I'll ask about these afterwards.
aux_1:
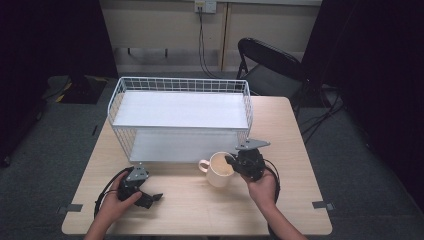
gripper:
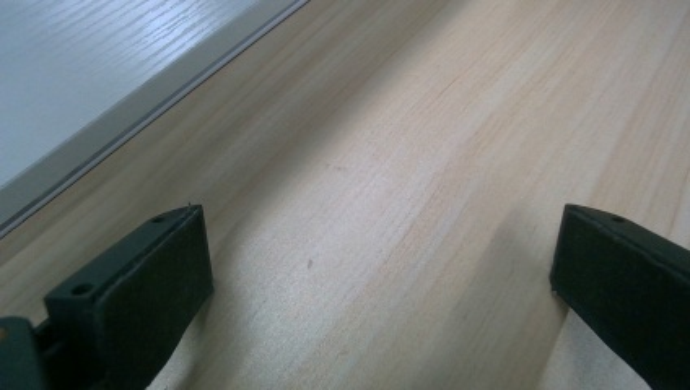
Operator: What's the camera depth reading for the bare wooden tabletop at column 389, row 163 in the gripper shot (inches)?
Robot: 4.5 inches or so.
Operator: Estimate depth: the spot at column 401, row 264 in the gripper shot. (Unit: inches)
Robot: Somewhere near 3.9 inches.
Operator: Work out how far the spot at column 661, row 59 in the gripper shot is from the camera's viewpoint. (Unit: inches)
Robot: 5.3 inches or so.
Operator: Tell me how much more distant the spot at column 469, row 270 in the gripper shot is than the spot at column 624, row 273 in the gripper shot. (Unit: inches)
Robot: About 1.3 inches further away.
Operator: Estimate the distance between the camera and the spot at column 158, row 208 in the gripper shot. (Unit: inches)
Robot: I'd say 4.2 inches.
